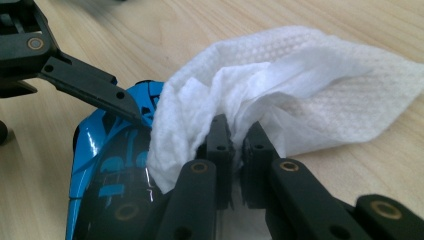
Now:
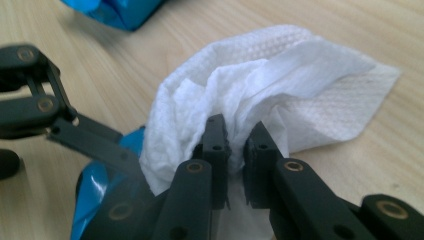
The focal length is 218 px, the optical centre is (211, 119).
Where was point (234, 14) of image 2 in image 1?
out of view
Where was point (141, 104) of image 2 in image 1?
[135, 70]
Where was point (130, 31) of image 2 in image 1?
[121, 1]
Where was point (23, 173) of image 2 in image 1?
[15, 143]
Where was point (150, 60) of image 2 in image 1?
[143, 27]
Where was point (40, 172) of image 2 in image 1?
[33, 142]
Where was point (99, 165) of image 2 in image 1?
[95, 122]
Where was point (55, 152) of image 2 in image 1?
[48, 121]
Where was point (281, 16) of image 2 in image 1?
out of view
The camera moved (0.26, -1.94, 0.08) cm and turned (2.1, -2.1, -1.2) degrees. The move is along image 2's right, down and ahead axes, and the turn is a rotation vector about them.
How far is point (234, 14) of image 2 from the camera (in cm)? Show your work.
Match in image 1: out of view, so can't triangulate
Estimated depth ≈ 16.2 cm
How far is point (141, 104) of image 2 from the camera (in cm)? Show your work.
Match in image 1: (135, 70)
Lens distortion: small
Without the rotation = (135, 70) rotated by (-2.1, 2.1, 1.2) degrees = (145, 77)
Disparity in y = 77 − 104 = -27 px
Pixels from centre = 77 − 119 = -42 px
Depth = (focal length × move down − pixels from centre × move ahead) / disparity = (218 × (-1.94) − (-42) × 0.08) / (-27) = (-422.92 − (-3.36)) / (-27) = -419.56 / (-27) = 15.5 cm
